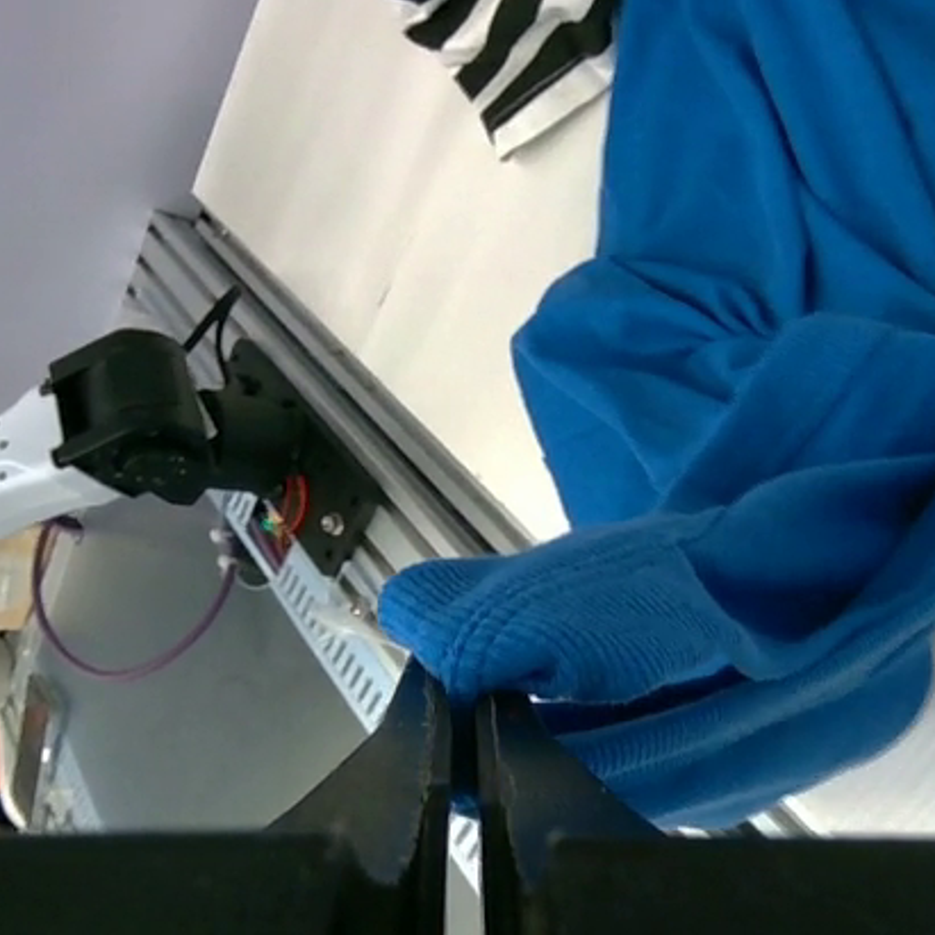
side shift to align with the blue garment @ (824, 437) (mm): right 107
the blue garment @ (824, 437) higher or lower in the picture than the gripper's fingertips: higher
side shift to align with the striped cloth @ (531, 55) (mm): right 30
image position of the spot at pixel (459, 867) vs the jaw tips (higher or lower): lower
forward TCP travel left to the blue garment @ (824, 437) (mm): 117
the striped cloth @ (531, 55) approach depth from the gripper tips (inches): 15.1
